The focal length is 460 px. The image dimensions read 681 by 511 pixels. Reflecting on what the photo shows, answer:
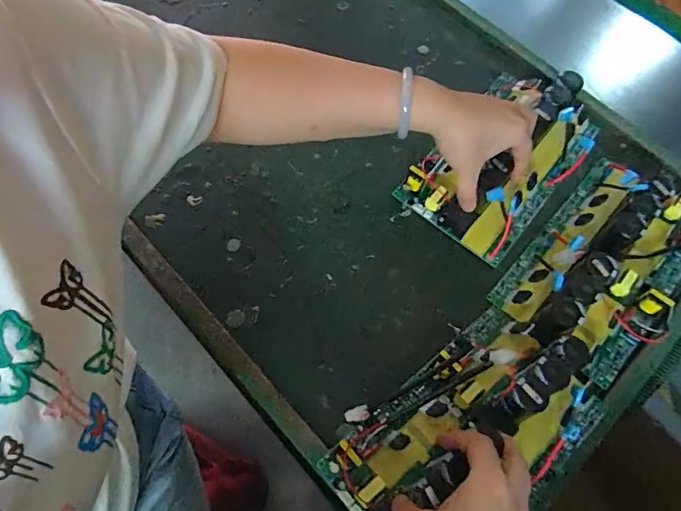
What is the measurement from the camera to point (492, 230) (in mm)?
507

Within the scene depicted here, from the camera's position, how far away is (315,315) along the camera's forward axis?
0.472 m

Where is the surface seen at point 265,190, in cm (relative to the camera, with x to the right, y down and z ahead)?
(-8.6, -7.4, 52.5)

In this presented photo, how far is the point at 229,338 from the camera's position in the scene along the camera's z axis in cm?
44.8

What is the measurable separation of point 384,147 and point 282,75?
0.194 m

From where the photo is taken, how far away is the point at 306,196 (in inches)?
20.70

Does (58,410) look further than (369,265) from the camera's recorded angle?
No

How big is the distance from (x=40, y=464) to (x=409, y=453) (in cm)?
28.0

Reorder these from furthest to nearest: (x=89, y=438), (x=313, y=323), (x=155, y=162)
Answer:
(x=313, y=323), (x=155, y=162), (x=89, y=438)

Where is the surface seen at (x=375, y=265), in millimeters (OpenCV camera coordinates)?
(37, 11, 498)

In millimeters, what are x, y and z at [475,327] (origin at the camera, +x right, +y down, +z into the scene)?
(137, 73, 473)

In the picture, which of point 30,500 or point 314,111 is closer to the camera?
point 30,500

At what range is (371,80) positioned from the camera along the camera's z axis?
405 millimetres

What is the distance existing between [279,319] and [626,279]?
0.355 meters

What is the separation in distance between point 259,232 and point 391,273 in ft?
0.489

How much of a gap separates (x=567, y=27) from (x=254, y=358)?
5.836 feet

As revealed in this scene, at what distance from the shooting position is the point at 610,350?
1.528 feet

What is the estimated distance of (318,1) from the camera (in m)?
0.646

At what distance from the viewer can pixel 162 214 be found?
1.650 feet

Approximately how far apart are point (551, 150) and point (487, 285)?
0.186 m

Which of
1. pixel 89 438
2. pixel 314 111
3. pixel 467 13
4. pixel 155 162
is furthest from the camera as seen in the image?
pixel 467 13

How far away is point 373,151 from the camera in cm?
55.0

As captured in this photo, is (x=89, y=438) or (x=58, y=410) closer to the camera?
(x=58, y=410)
